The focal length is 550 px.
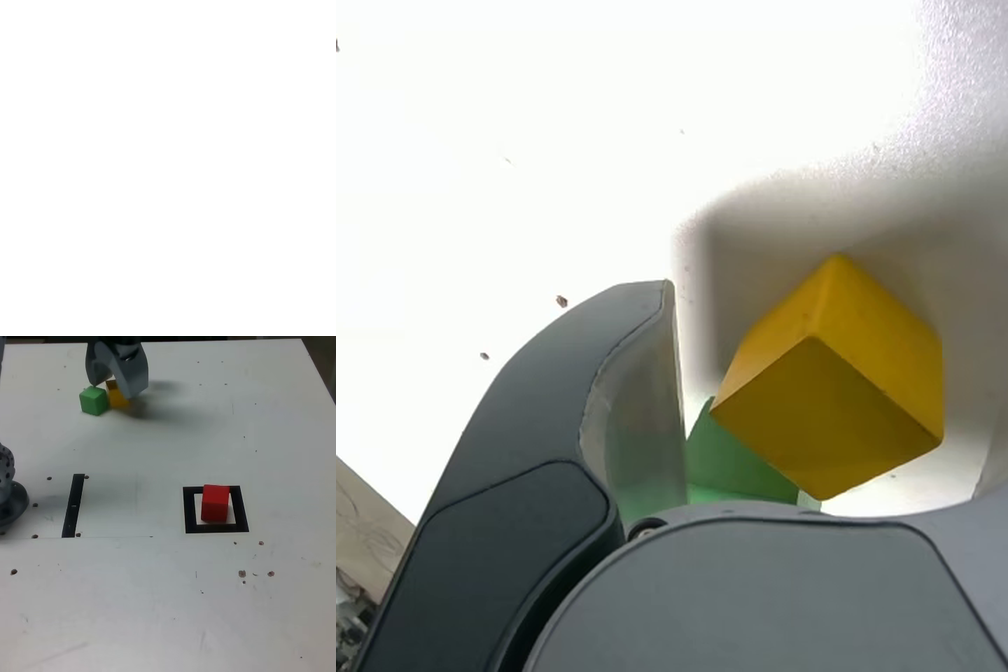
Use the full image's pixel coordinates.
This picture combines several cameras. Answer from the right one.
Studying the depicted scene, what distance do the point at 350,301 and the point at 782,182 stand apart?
0.673 feet

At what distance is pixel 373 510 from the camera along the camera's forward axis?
8.482 ft

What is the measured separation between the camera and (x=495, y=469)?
75 millimetres

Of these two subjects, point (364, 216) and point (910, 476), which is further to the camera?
point (364, 216)

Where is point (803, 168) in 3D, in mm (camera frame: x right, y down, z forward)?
(33, -42, 137)

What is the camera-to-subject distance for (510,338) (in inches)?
8.60

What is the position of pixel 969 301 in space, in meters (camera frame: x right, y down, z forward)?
(0.077, -0.009, 0.141)

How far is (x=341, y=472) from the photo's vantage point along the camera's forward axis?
8.155 ft

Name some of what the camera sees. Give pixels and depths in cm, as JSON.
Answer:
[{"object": "yellow cube", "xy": [836, 379], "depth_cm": 12.3}]

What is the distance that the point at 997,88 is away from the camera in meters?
0.113

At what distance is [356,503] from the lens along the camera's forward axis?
260.2 centimetres

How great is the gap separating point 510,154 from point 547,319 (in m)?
0.062

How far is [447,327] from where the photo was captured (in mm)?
230

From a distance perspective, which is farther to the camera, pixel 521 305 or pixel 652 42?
pixel 521 305

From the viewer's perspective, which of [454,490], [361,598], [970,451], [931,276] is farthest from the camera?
[361,598]

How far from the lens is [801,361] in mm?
124

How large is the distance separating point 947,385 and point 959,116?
7.5 cm

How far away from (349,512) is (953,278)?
3.182 meters
